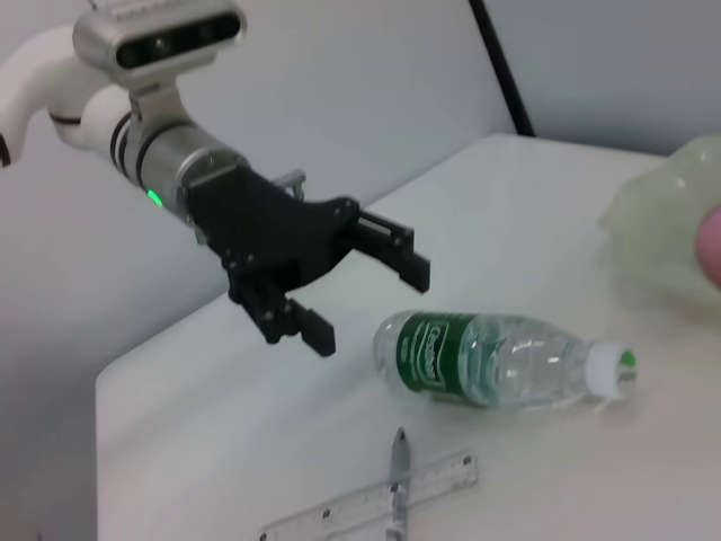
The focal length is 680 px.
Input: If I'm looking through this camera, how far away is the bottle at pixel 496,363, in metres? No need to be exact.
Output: The depth is 0.42 metres.
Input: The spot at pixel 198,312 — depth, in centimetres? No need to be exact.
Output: The spot at pixel 198,312 sits about 83 centimetres away.
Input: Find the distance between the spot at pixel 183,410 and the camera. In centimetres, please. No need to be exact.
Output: It's about 64 centimetres away.
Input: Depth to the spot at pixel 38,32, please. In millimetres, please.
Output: Estimated at 690 millimetres.
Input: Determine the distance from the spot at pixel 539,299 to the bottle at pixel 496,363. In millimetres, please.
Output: Looks like 135 millimetres.
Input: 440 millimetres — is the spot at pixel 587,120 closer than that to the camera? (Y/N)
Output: N
